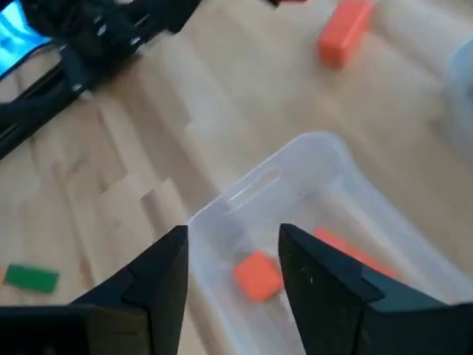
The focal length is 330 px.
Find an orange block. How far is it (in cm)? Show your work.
Position in the image: (348, 23)
Edges: (328, 21), (360, 40)
Size in pixels = √((360 - 328)² + (40 - 21)²) = 37 px
Physical size ≈ 3.9 cm
Distance from the camera = focal length · physical size / size in pixels = 330 · 3.9 / 37 = 34.8 cm
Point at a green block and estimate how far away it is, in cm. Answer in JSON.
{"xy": [31, 278], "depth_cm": 39.3}
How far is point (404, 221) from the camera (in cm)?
27.1
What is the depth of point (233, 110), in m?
0.379
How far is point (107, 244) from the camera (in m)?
0.379
